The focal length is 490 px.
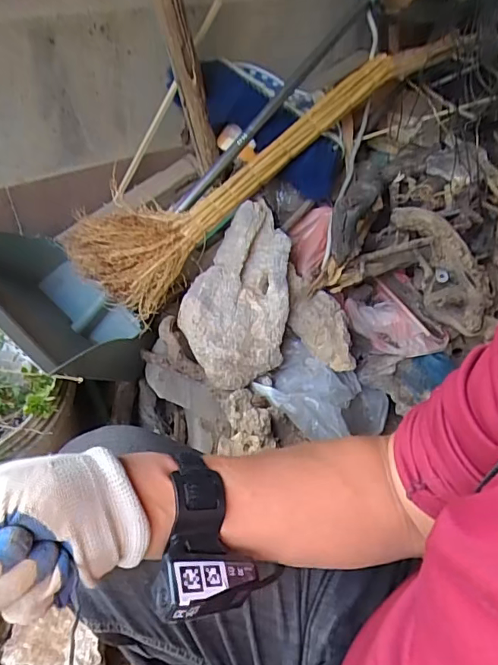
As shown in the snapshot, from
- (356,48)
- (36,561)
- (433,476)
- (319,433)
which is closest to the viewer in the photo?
(36,561)

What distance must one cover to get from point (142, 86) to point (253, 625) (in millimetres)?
826

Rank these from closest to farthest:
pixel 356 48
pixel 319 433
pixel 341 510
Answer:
pixel 341 510 → pixel 319 433 → pixel 356 48

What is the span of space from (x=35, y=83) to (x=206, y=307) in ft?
1.474

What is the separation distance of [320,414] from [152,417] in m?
0.314

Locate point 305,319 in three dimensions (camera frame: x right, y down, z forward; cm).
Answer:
(7.8, -1.8, 68.2)

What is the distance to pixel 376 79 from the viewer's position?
2.443 ft

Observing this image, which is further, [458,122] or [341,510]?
[458,122]

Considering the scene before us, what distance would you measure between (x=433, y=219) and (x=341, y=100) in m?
0.222

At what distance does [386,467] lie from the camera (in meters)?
0.380

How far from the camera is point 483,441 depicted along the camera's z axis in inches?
10.75

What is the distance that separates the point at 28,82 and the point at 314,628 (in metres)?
0.811

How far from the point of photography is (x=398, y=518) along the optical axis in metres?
0.362

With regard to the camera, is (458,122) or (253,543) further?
(458,122)

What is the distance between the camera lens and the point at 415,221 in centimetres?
70.7

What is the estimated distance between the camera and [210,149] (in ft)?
2.752

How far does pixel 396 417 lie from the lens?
76.4 centimetres

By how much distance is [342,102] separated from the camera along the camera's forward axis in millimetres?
738

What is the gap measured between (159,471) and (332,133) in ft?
2.016

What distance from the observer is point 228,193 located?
719mm

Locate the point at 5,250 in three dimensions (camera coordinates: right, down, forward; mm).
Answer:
(-355, -119, 718)

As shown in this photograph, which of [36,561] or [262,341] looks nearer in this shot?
[36,561]

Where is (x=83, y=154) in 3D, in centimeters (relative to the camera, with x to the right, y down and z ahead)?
(-29.0, -31.0, 86.3)
